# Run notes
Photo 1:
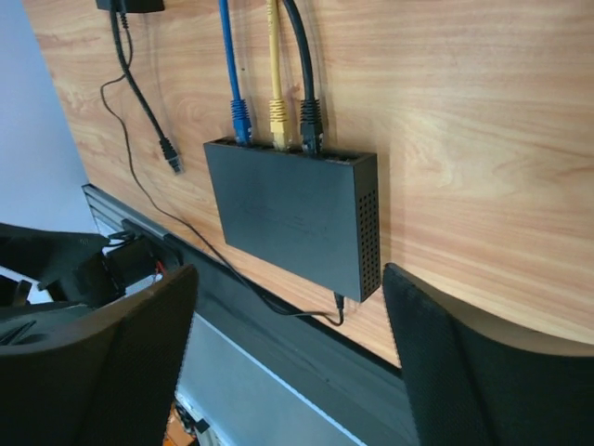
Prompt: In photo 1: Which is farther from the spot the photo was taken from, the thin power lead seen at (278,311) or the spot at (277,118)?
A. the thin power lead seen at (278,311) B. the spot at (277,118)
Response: A.

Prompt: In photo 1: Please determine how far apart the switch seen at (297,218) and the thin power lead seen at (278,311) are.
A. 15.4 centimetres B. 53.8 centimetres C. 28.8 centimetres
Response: A.

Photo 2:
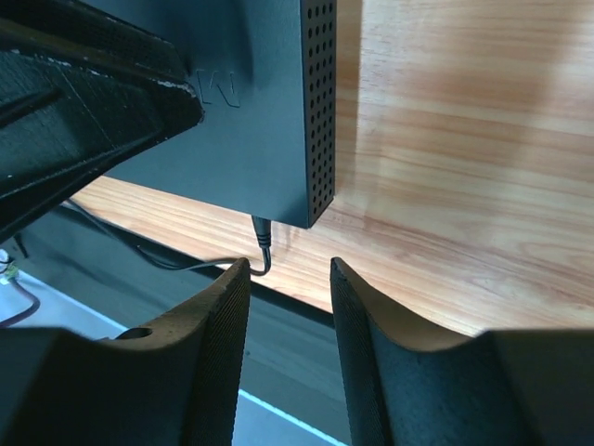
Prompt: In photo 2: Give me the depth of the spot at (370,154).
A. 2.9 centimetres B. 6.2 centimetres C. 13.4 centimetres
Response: C.

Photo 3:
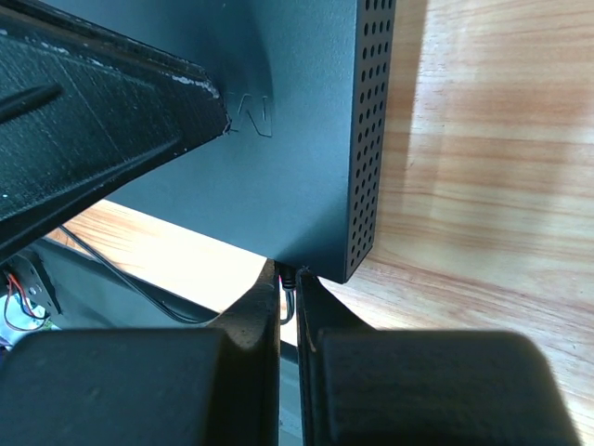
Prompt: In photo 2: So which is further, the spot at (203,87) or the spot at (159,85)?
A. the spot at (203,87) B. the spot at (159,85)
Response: A.

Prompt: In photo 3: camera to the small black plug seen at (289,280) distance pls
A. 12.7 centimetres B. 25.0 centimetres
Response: A.

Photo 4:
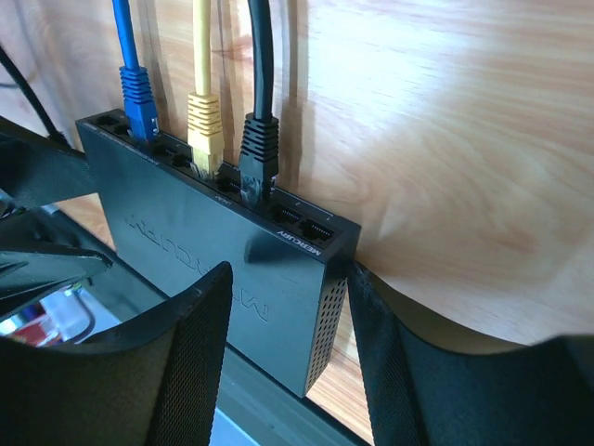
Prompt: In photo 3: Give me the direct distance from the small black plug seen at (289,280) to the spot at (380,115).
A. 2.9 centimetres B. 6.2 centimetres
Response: B.

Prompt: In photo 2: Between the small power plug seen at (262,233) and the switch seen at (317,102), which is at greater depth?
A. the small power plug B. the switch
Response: A.

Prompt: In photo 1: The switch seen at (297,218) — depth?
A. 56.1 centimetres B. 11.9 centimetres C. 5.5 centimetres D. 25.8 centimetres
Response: D.

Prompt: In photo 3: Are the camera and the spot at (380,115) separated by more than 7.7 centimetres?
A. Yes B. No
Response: A.

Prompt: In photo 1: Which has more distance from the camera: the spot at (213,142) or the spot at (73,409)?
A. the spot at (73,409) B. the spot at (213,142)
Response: B.

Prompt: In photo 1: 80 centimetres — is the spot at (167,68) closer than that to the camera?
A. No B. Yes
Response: B.

